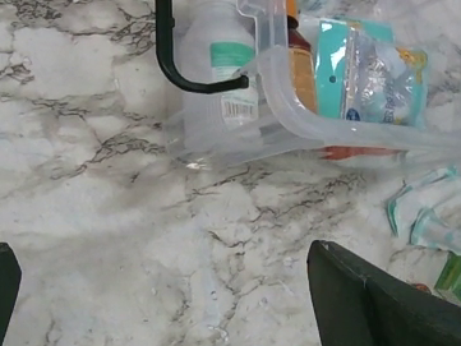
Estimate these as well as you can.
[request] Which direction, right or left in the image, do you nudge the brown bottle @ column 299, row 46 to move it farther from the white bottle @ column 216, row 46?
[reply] right
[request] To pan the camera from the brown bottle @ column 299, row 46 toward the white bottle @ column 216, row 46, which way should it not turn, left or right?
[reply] right
